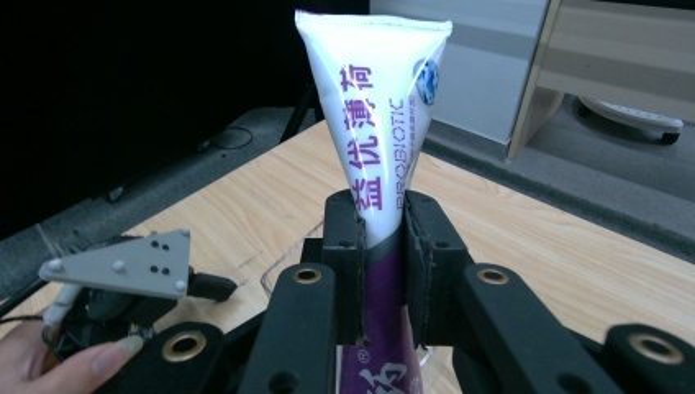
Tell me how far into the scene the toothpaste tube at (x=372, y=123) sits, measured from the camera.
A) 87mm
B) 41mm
A) 87mm
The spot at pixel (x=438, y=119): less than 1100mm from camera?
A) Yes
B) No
B) No
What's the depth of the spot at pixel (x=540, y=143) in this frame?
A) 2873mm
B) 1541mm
B) 1541mm
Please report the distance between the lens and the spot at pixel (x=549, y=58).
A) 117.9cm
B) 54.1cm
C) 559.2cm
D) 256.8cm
A) 117.9cm
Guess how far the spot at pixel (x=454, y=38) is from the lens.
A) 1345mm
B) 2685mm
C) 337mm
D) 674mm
A) 1345mm
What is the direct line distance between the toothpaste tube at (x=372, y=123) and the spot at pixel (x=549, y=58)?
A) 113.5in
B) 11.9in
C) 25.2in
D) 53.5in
D) 53.5in
